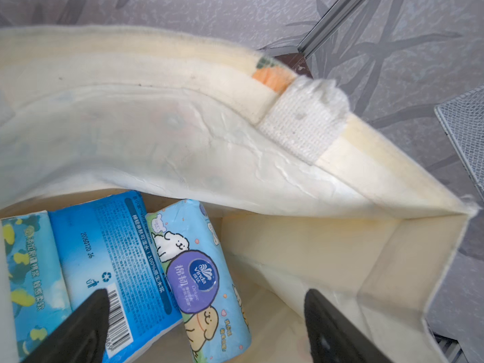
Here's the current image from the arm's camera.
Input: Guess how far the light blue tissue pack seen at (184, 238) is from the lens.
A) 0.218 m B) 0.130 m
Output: A
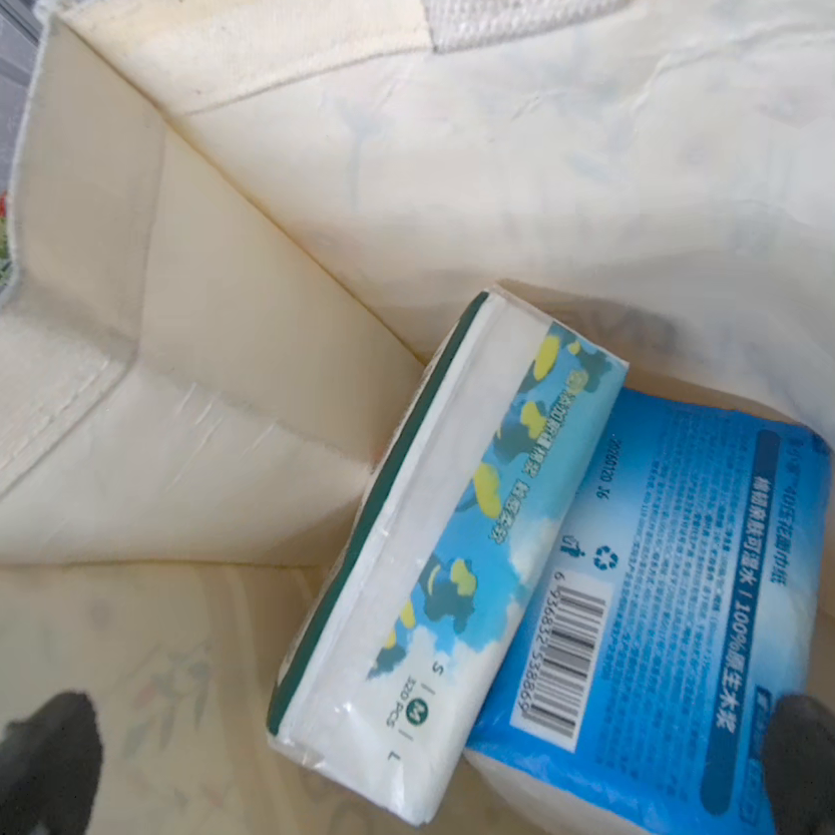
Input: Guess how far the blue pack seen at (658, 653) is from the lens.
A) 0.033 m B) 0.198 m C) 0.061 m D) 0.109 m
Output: B
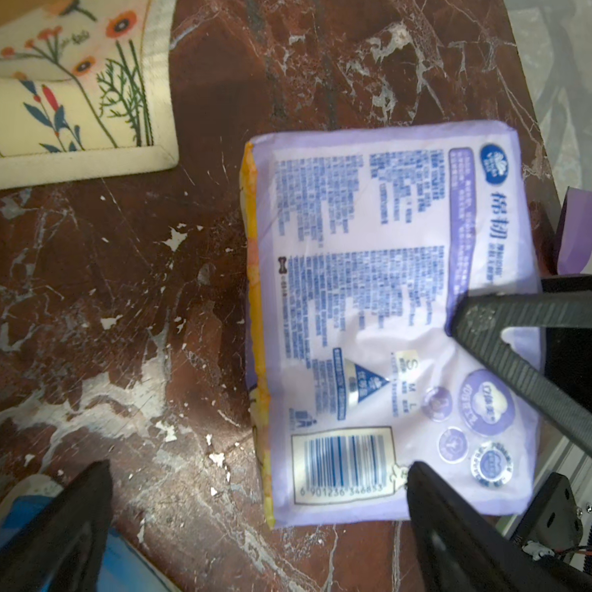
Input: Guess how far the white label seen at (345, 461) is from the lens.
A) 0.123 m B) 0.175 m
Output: A
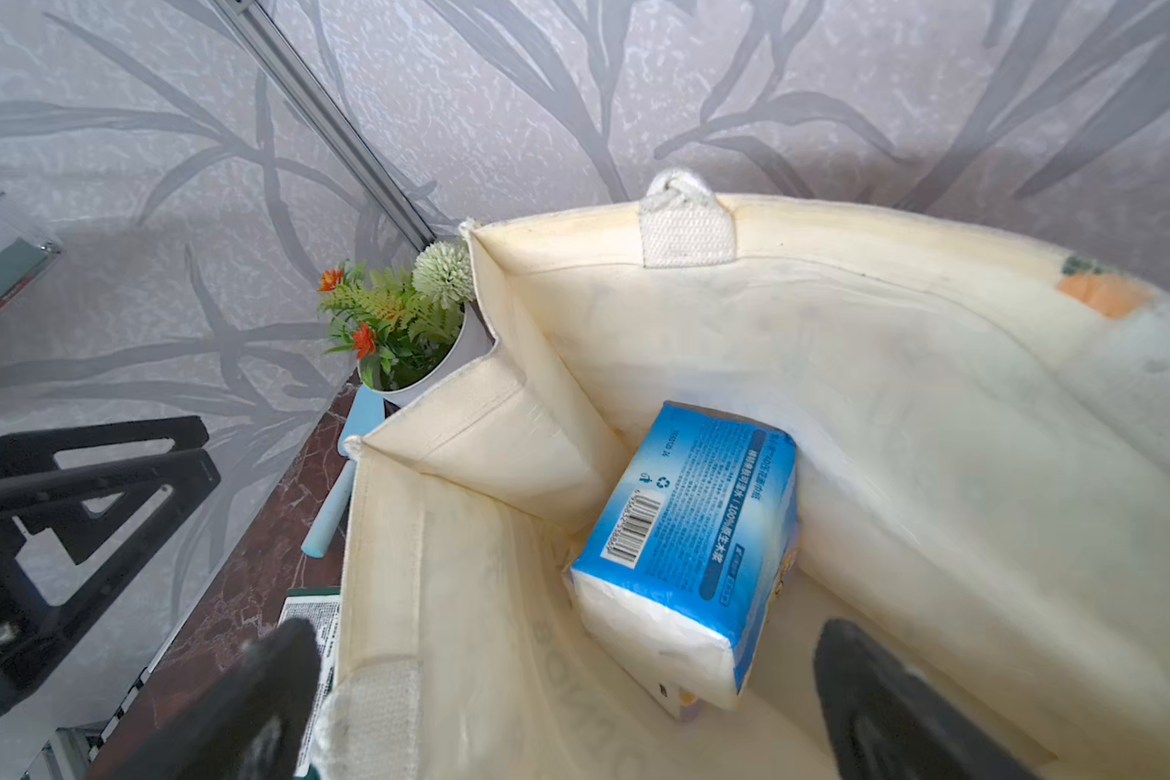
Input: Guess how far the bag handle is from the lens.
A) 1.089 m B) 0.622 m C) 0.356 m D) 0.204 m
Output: D
